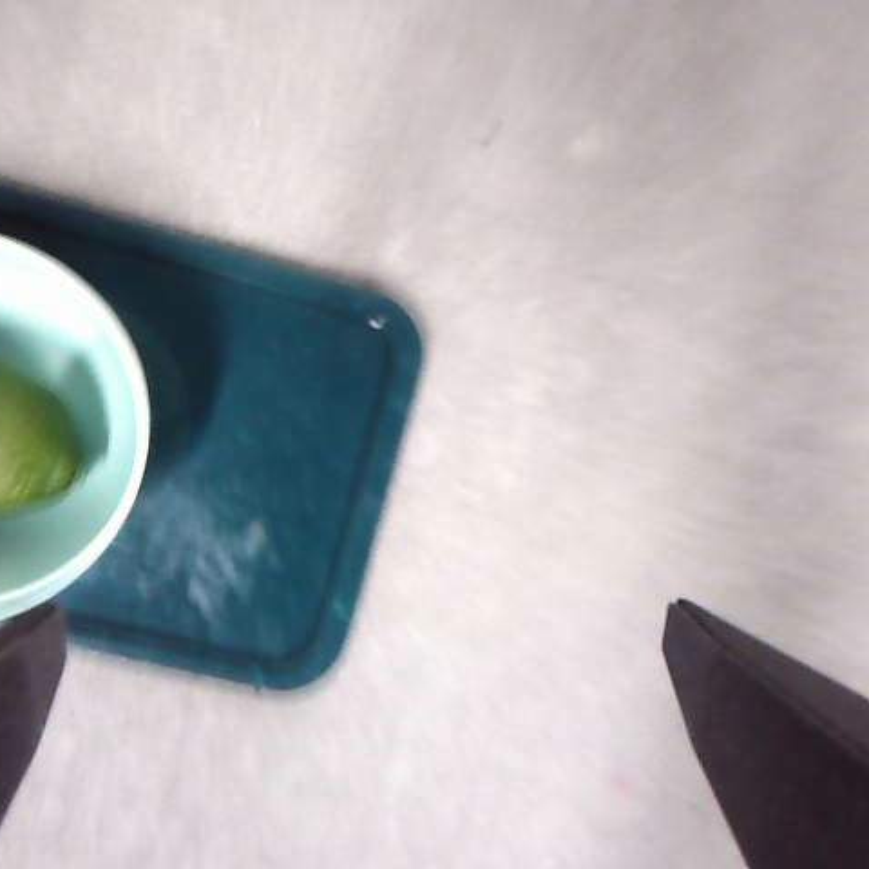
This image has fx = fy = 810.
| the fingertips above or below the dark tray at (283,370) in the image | below |
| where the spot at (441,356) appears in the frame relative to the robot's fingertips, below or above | above |
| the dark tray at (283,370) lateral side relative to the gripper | left |
